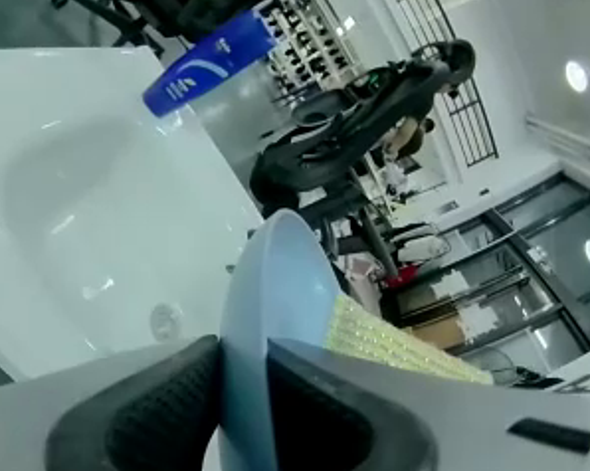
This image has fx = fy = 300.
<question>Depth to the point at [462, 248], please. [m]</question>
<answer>5.391</answer>
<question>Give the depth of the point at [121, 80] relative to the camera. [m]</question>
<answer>0.288</answer>
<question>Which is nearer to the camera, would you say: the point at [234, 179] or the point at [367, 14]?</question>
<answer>point at [234, 179]</answer>
